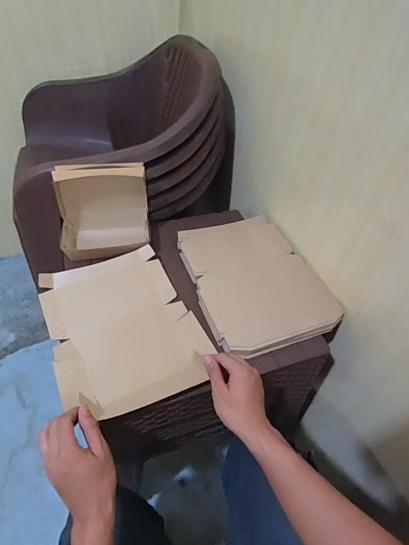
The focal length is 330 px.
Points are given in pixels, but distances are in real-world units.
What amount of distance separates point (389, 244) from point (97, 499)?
1.790 ft

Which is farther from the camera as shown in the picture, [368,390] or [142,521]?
[368,390]

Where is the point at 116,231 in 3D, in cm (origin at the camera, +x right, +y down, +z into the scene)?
(-20.6, -9.7, 77.3)

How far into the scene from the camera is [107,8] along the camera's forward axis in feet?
3.473

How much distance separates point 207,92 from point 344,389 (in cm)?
72.7

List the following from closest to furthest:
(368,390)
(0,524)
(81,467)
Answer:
1. (81,467)
2. (368,390)
3. (0,524)

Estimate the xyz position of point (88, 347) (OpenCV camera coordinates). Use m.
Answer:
(-0.205, 0.133, 0.580)

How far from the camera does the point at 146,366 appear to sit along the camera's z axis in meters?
0.568

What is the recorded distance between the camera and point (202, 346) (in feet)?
1.917

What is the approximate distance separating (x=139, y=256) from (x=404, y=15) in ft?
1.862

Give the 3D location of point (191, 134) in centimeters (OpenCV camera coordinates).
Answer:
(-3.0, -32.0, 76.0)

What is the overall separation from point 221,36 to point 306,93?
1.384 ft

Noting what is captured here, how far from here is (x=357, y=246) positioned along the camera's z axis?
0.584m

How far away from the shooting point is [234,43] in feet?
2.712

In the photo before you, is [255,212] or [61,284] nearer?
[61,284]

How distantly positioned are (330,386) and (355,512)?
38.9 cm

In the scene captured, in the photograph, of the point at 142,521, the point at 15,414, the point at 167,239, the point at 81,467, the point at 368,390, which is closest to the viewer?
the point at 81,467

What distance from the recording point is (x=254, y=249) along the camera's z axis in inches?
29.18

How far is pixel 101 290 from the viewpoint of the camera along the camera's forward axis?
2.164 ft

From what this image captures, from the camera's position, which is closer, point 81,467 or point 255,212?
point 81,467

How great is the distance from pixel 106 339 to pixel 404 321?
1.667ft

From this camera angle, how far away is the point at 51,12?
3.308 ft

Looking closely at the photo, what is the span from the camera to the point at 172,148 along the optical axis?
75.0 centimetres
